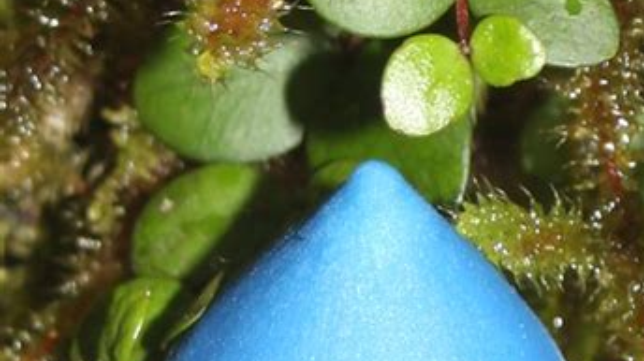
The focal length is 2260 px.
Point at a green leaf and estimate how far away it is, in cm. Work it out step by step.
Pixel: (223, 101)
Endpoints: (135, 103), (291, 100)
Size in pixels = sqrt((291 - 135)^2 + (103 - 100)^2) = 156 px
True size ≈ 1.2 cm
Distance from the camera = focal length * true size / size in pixels = 2260 * 1.2 / 156 = 17.4 cm
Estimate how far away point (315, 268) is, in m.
0.143
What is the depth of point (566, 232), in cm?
17.2
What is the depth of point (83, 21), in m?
0.183
